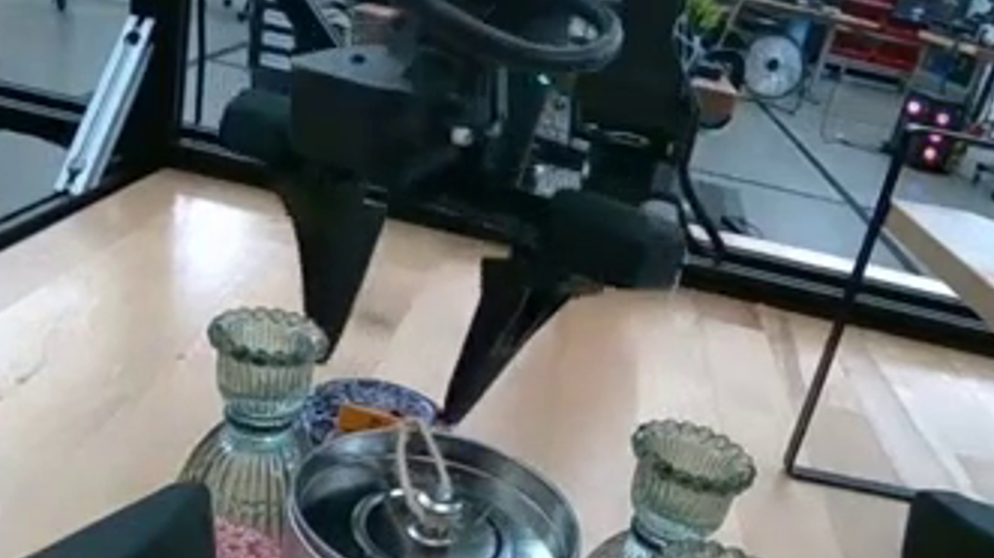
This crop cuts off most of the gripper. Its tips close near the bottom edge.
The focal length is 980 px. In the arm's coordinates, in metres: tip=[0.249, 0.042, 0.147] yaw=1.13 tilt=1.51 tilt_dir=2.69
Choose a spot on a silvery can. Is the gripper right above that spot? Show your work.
Silvery can: at (433, 526)
Where the gripper would land: below the picture
Gap right in the picture ≈ -0.009 m
Gap up in the picture ≈ 0.104 m
Picture right, in the arm's axes = (cos(yaw), sin(yaw)) = (cos(1.13), sin(1.13)) = (0.427, 0.904)
Picture up, in the arm's axes = (-sin(yaw), cos(yaw)) = (-0.904, 0.427)
Move = gap right * picture right + gap up * picture up = -0.009 * (0.427, 0.904) + 0.104 * (-0.904, 0.427) = (-0.098, 0.036) m
New position = tip + move = (0.249, 0.042) + (-0.098, 0.036) = (0.151, 0.078) m
Length of the move = sqrt((-0.098)^2 + 0.036^2) = 0.104 m
Lined up (within 0.02 m)? 0.104 >= 0.02, so no
